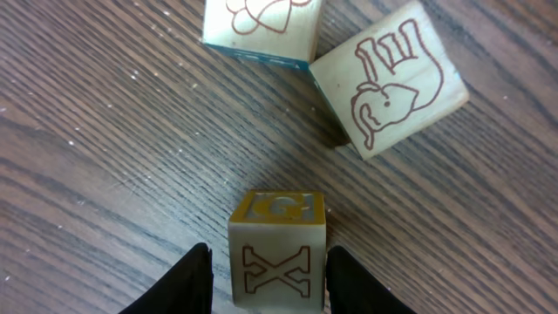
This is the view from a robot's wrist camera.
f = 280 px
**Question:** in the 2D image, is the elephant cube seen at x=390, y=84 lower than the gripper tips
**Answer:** nope

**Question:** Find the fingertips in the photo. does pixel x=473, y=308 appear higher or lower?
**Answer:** lower

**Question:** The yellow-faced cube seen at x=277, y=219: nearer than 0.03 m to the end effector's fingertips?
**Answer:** yep

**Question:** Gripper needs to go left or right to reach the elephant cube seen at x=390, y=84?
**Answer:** right

